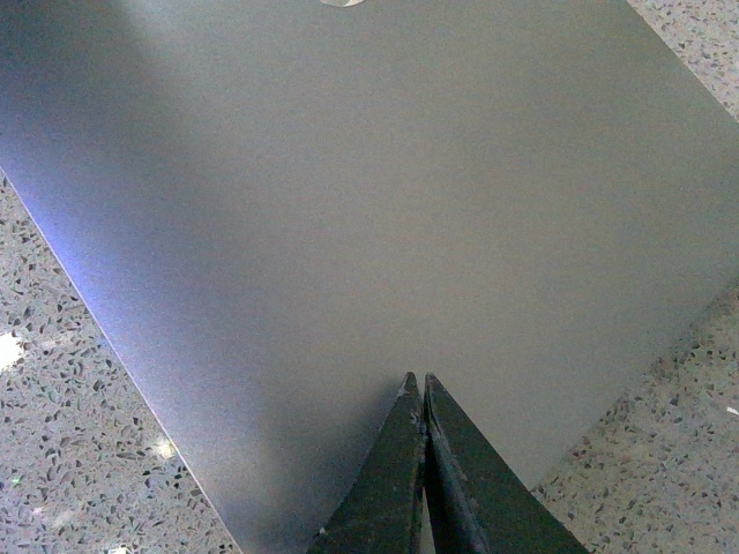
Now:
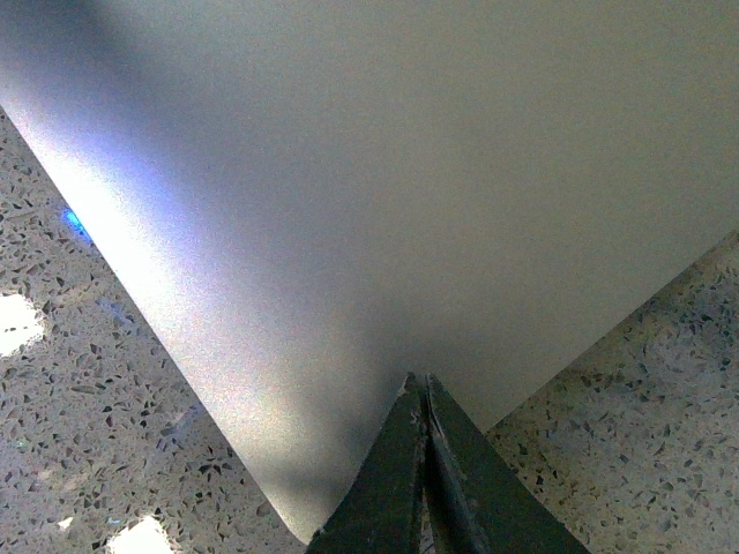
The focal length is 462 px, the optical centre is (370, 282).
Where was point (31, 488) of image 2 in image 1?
[24, 522]
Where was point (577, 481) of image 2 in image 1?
hidden
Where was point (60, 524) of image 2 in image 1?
out of view
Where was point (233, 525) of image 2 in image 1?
out of view
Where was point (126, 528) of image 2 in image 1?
out of view
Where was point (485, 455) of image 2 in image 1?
on the gripper
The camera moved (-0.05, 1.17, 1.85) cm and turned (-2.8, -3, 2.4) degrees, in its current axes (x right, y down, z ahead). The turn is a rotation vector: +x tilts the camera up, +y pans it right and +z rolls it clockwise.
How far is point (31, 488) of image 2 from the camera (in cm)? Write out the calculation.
Match in image 1: (24, 522)
Lens distortion: small
Without the rotation = (24, 522) rotated by (2.8, 3, -2.4) degrees = (77, 499)
Disparity in x = 77 - 31 = 46 px
Pixels from centre = 77 - 370 = -293 px
Depth = (focal length · move right - pixels from centre · move ahead) / disparity = (462 · (-0.05) - (-293) · 1.85) / 46 = (-23.1 - (-542.05)) / 46 = 518.95 / 46 = 11.3 cm
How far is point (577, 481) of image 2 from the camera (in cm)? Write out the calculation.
Match in image 1: hidden, so can't triangulate
Depth ≈ 12.0 cm
